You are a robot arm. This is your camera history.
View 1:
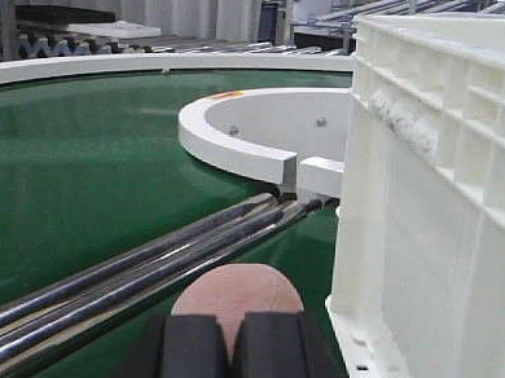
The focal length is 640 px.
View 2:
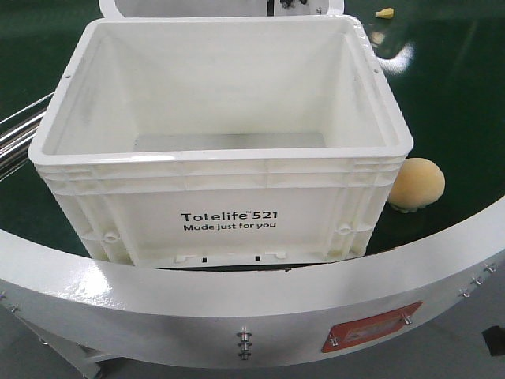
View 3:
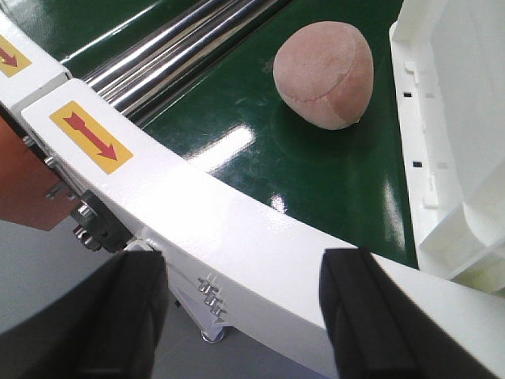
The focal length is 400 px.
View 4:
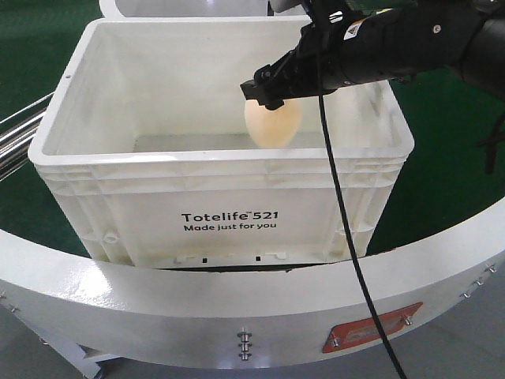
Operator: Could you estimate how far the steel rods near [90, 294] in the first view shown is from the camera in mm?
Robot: The photo places the steel rods near [90, 294] in the first view shown at a depth of 515 mm.
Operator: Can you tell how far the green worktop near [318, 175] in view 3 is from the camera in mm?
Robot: The camera's distance to the green worktop near [318, 175] in view 3 comes out to 344 mm.
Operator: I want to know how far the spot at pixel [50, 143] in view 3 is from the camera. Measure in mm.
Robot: The distance from the camera to the spot at pixel [50, 143] in view 3 is 323 mm.
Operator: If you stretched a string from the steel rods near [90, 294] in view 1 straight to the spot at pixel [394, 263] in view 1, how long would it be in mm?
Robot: The estimated distance from the spot at pixel [394, 263] in view 1 to the steel rods near [90, 294] in view 1 is 248 mm.
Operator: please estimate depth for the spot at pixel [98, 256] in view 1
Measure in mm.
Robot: From where the picture was taken, the spot at pixel [98, 256] in view 1 is about 569 mm away.
